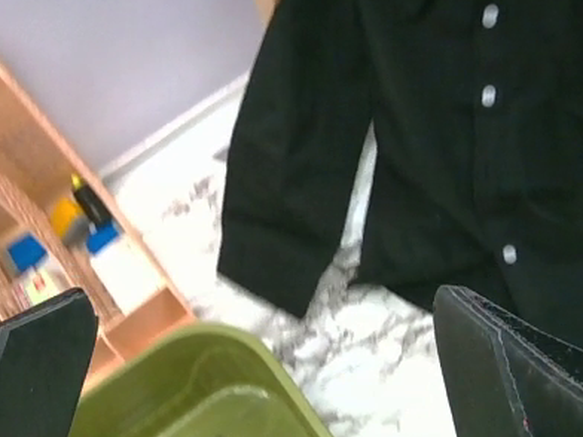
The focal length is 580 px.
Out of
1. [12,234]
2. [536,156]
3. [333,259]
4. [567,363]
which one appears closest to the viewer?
[567,363]

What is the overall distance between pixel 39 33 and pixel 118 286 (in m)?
0.288

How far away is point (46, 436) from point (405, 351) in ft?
1.760

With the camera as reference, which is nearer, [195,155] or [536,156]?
[536,156]

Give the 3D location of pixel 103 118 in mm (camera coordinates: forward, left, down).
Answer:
(748, 241, -129)

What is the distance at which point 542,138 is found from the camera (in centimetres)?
49.9

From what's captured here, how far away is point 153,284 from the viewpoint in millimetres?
658

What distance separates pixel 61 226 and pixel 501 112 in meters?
0.539

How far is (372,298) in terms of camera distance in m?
0.651

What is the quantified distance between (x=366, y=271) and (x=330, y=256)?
4.2 centimetres

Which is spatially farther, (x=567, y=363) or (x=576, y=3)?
(x=576, y=3)

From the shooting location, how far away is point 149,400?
0.540 metres

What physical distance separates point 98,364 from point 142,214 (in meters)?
0.221

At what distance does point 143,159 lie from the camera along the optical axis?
0.805 metres

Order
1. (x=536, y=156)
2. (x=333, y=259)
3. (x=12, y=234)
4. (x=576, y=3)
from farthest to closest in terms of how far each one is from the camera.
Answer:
(x=12, y=234), (x=333, y=259), (x=536, y=156), (x=576, y=3)

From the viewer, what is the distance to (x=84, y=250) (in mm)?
723

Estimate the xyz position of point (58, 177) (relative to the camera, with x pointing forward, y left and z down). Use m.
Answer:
(0.749, 0.300, -0.052)

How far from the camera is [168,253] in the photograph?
2.374 feet

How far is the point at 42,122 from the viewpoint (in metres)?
0.582

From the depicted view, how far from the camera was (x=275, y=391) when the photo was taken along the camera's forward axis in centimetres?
57.9

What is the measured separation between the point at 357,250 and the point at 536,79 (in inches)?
10.33

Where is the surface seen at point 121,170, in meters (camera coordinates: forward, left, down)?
(0.803, 0.234, -0.066)

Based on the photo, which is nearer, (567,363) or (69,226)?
(567,363)
